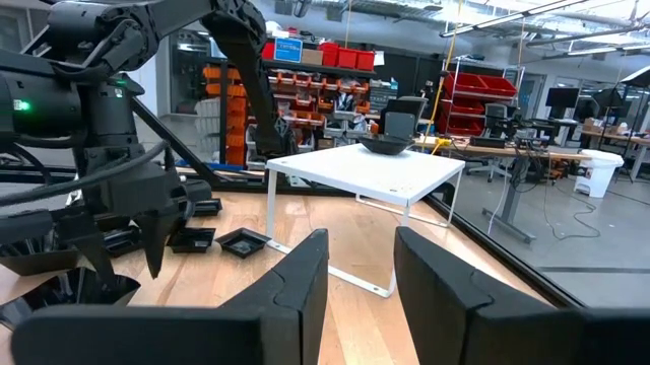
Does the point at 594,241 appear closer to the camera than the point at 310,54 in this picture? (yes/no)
no
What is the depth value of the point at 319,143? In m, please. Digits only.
2.33
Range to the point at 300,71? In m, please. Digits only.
2.15
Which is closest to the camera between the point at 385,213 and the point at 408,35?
point at 385,213
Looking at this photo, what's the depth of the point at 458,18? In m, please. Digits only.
4.40
